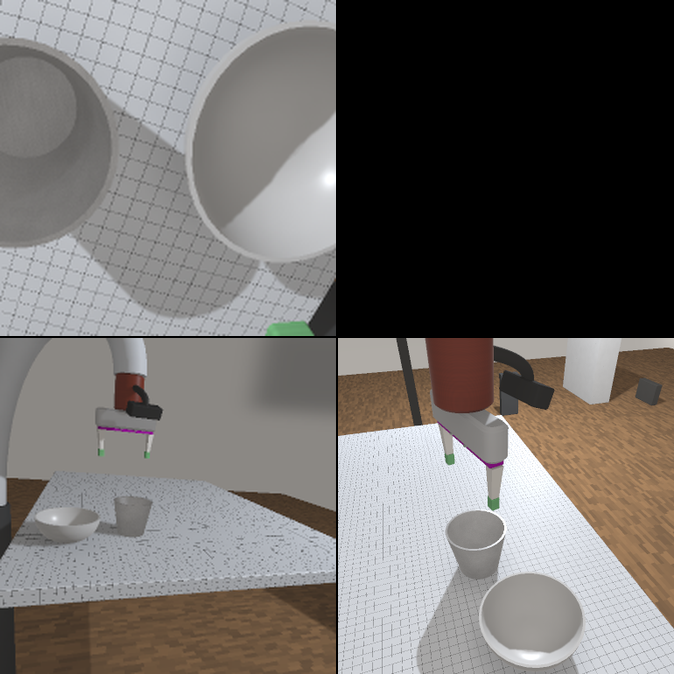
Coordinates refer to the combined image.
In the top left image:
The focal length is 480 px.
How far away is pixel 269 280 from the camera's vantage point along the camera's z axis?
1.088 feet

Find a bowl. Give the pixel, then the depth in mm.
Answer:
[295,140], 293 mm

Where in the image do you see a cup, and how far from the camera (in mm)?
(9, 142), 261 mm

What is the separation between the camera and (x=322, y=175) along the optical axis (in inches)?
11.63

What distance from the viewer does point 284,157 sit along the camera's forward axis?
0.30 metres

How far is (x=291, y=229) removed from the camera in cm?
28.4

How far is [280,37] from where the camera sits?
24.6 centimetres

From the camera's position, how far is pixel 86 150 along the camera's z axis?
0.23 m

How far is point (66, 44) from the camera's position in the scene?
0.829 feet
